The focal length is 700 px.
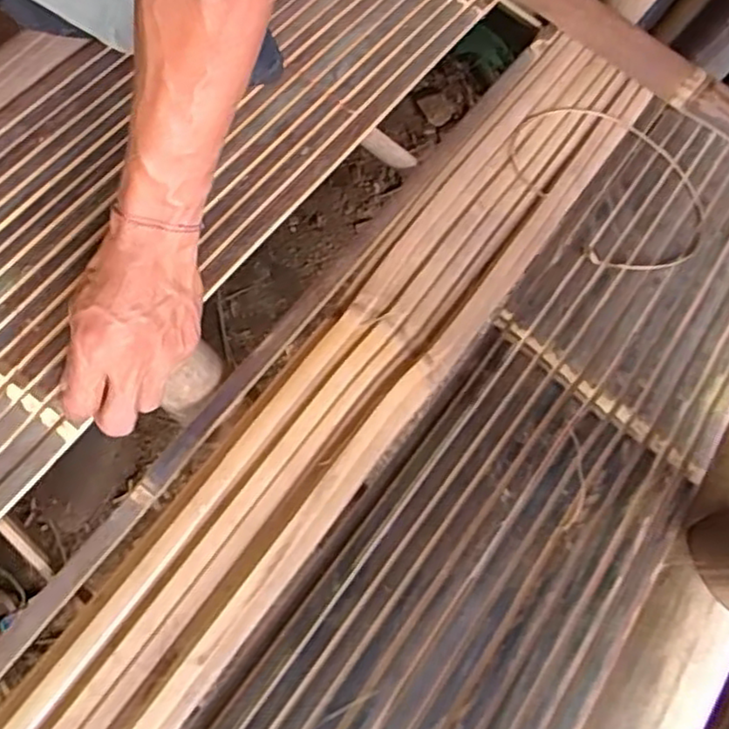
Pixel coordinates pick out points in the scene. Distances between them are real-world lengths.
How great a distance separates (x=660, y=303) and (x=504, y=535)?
0.747 feet

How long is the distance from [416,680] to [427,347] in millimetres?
206

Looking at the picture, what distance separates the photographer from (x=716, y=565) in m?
0.49

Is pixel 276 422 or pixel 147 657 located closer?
pixel 147 657

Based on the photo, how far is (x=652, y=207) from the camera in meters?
0.61

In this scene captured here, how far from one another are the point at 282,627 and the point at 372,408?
146 mm

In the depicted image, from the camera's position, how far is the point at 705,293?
1.930 ft

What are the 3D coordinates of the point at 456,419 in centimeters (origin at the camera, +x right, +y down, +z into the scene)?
(6.0, 3.3, 50.7)

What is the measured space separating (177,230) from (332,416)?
0.534 ft

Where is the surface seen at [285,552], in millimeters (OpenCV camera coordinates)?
(-52, 110, 441)

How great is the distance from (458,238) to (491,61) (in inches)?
21.30

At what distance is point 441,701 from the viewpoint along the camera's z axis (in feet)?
1.48

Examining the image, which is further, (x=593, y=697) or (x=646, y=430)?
(x=646, y=430)

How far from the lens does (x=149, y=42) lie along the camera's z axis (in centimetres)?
32.1

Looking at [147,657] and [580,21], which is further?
[580,21]

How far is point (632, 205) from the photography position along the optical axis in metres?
0.60

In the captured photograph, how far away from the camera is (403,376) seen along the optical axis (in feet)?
1.63

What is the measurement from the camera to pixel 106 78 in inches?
20.27

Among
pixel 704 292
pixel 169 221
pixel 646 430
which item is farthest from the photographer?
pixel 704 292

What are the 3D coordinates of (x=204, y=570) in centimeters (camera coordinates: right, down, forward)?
(-10.0, 12.0, 43.3)

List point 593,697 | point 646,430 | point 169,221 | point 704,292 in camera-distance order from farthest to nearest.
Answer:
point 704,292 > point 646,430 > point 593,697 > point 169,221

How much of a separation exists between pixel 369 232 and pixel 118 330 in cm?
22.4

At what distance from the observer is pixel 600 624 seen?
0.49 meters
